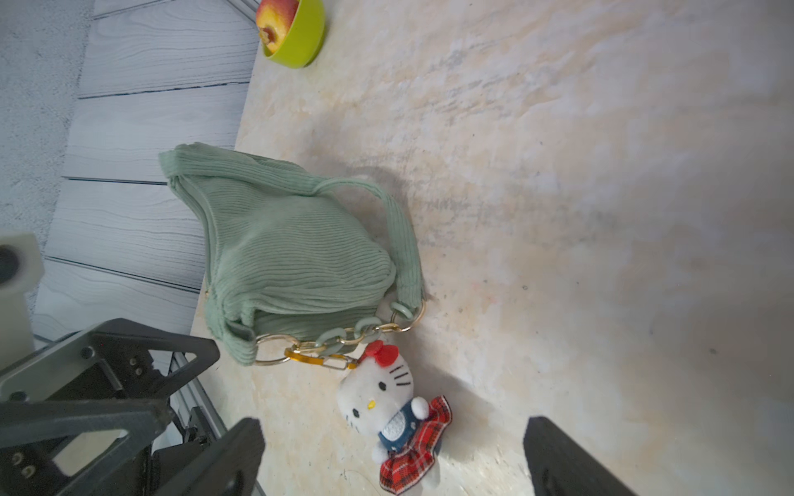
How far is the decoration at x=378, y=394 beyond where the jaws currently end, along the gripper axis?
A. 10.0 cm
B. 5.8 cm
B
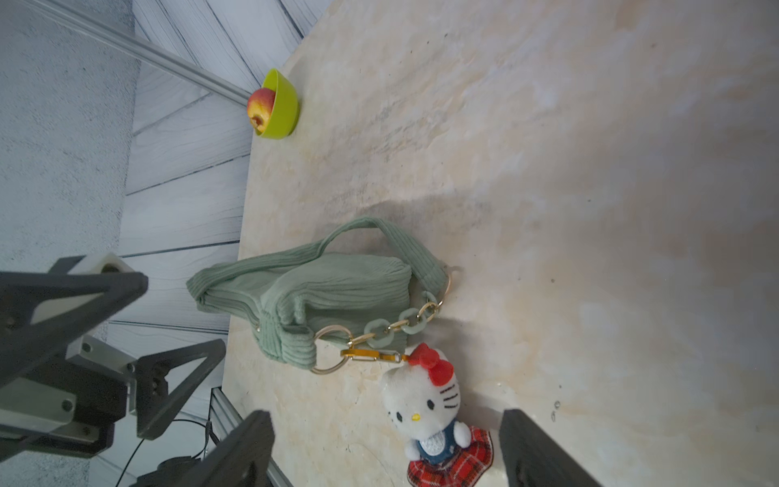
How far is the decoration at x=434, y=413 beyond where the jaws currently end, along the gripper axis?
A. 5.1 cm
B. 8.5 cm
A
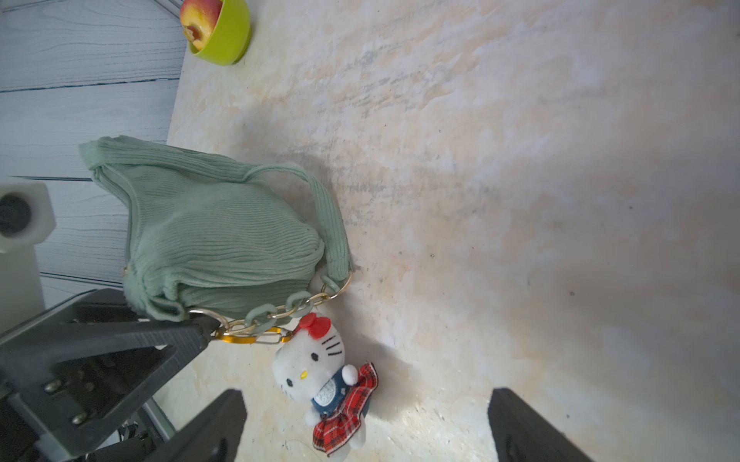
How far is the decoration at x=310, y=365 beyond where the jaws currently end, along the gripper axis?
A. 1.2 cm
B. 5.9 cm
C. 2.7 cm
B
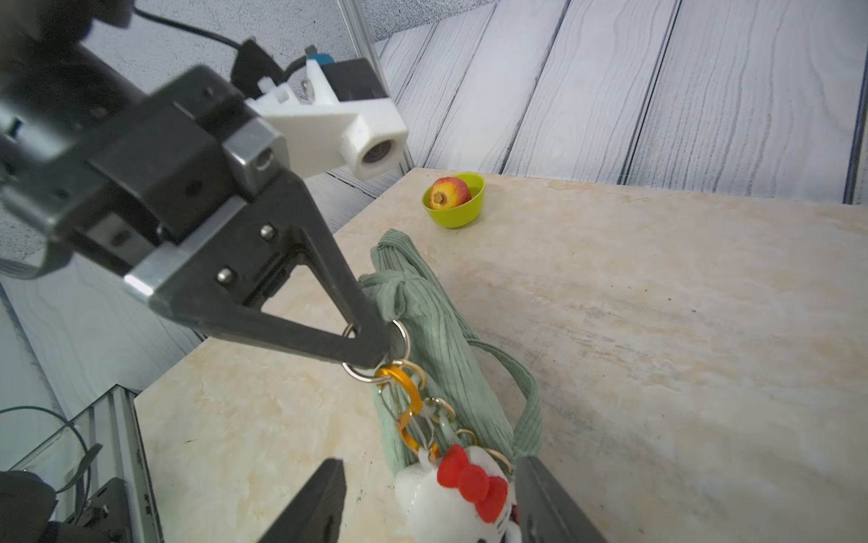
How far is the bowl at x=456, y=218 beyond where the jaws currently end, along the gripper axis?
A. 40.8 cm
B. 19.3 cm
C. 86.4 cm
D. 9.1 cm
A
